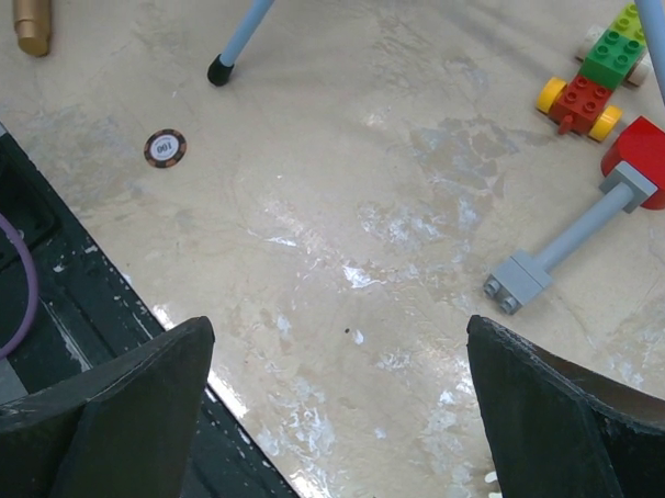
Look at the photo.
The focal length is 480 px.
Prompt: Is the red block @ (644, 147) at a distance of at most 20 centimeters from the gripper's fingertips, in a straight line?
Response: nope

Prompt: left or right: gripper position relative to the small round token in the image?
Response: right

